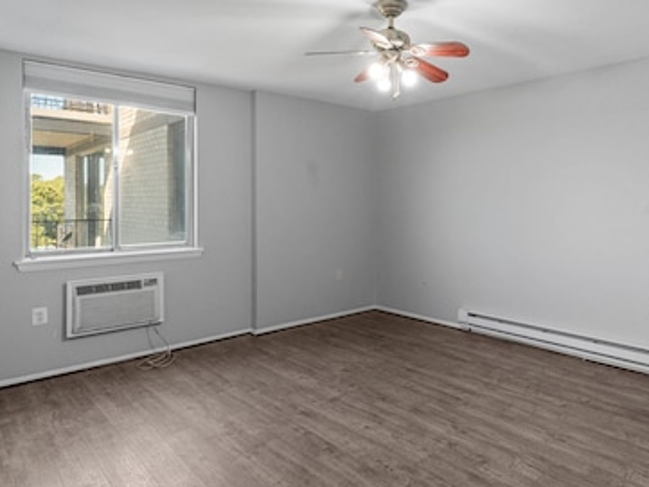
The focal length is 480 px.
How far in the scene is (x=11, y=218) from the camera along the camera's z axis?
163 inches

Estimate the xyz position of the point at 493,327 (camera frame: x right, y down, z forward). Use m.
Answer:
(1.71, 0.84, 4.71)

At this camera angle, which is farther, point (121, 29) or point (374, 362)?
point (374, 362)

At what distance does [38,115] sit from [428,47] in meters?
3.28

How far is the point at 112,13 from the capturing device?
3.11 metres

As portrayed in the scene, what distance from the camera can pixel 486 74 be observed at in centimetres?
406

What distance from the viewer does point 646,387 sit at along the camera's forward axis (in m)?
3.33

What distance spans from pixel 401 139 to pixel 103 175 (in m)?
3.06

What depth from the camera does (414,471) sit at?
256 cm

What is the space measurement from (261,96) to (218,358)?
2586 mm

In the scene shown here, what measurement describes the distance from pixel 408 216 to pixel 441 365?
6.82 ft

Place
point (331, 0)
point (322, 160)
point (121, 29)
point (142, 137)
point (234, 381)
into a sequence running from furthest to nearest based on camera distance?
point (322, 160)
point (142, 137)
point (234, 381)
point (121, 29)
point (331, 0)

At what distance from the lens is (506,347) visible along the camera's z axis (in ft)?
14.5

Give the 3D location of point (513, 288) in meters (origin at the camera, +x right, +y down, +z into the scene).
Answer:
(1.87, 0.44, 4.56)

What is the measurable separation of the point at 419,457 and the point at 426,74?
2230 millimetres

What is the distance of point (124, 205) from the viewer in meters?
4.71

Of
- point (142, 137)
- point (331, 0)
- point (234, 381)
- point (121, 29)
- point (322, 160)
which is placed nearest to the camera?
point (331, 0)

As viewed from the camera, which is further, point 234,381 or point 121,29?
point 234,381

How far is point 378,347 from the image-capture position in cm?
465

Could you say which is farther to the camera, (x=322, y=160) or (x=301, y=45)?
(x=322, y=160)

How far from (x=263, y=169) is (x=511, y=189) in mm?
2561

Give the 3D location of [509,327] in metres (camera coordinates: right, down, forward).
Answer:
(1.82, 0.82, 4.57)

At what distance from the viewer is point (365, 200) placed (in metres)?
6.02
